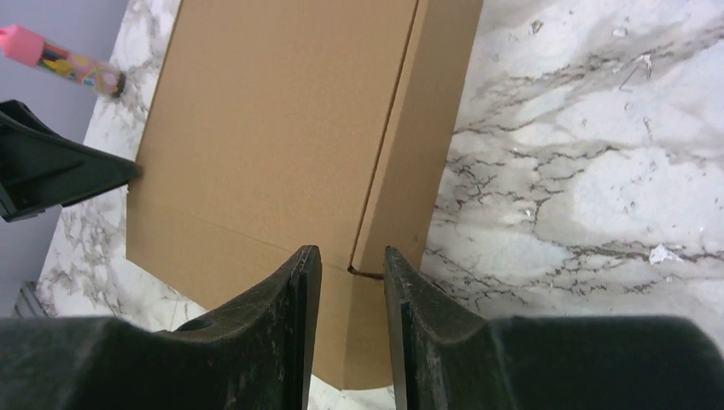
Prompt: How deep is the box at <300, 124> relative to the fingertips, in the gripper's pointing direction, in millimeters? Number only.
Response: 85

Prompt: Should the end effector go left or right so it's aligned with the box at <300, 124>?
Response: left

